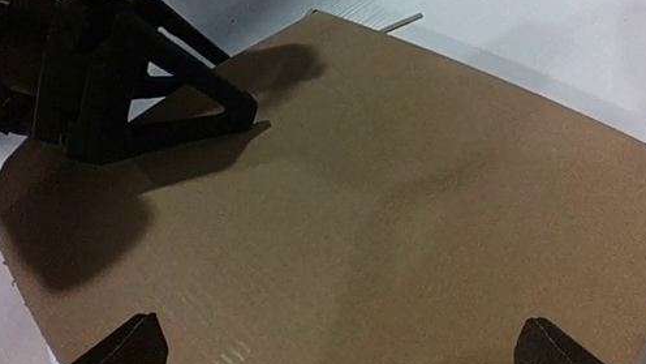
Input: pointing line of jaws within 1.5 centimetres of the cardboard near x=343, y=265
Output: no
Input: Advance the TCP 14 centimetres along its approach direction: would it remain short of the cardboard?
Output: no
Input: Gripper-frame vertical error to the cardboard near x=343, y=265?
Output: down: 3.4 centimetres
